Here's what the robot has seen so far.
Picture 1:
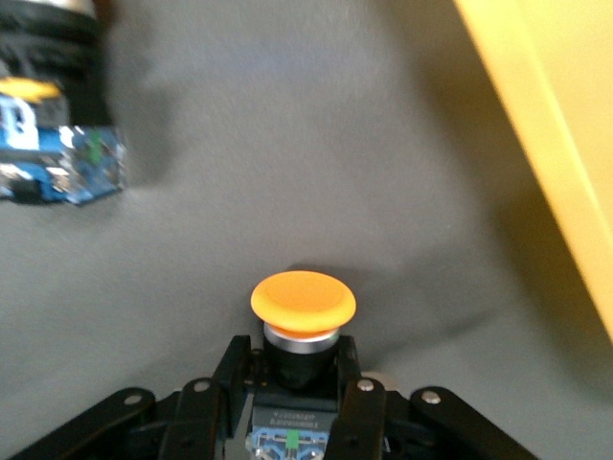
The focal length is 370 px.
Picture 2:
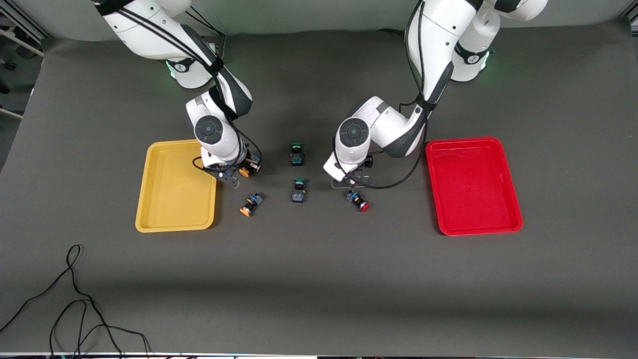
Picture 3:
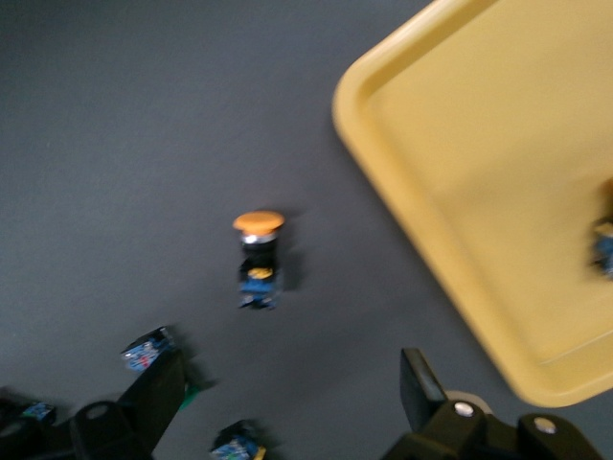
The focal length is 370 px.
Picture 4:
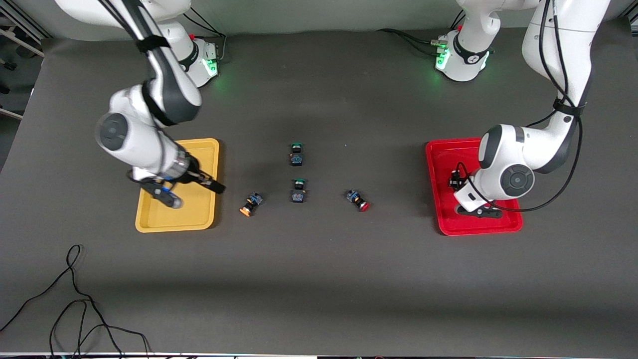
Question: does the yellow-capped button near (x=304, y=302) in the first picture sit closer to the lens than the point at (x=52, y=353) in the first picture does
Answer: yes

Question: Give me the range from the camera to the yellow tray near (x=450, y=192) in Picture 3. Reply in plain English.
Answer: Roughly 298 millimetres.

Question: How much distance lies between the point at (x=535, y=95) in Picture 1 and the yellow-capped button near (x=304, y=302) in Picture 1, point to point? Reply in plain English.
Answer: About 103 millimetres apart.

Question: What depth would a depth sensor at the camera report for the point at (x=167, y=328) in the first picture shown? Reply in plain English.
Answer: It's about 166 millimetres away.

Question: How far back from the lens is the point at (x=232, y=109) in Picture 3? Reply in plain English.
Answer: I'd estimate 301 millimetres.

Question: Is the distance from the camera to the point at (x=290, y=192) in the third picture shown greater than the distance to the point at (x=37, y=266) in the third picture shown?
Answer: no

